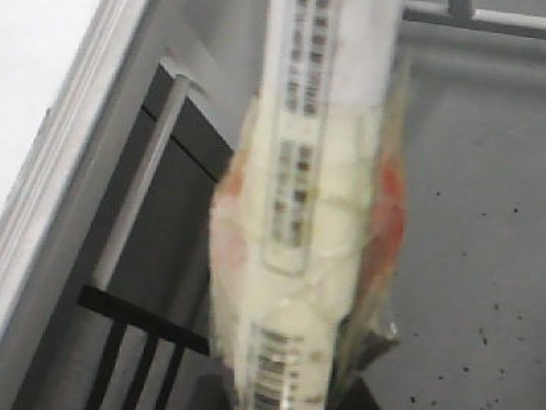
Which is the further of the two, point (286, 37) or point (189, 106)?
point (189, 106)

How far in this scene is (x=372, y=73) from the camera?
8.5cm

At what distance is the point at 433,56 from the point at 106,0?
942mm

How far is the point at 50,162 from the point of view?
305 mm

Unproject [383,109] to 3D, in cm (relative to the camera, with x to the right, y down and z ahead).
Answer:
(1.3, -1.1, 9.0)

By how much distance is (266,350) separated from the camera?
98 mm

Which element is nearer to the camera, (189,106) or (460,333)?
(189,106)

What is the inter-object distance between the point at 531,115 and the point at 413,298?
32.7 centimetres

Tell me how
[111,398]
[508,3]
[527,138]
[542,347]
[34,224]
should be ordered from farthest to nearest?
[508,3] → [527,138] → [542,347] → [111,398] → [34,224]

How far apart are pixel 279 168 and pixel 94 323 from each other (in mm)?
342

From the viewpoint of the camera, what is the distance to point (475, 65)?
116.5 centimetres

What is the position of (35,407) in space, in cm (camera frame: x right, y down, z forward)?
(-12.2, 10.4, 38.4)

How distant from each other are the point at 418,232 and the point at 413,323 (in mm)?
135

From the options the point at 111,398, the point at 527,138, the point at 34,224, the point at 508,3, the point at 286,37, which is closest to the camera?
the point at 286,37

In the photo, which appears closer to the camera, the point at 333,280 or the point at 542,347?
the point at 333,280

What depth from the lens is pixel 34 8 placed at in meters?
0.303

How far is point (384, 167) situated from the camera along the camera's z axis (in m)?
0.094

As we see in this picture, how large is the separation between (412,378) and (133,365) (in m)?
0.652

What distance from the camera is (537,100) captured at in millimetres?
1115

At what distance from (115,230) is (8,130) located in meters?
0.128

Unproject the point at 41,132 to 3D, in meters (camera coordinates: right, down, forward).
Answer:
(-0.094, -0.029, 0.305)

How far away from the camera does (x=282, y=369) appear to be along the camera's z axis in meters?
0.098

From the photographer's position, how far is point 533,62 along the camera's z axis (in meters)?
1.139
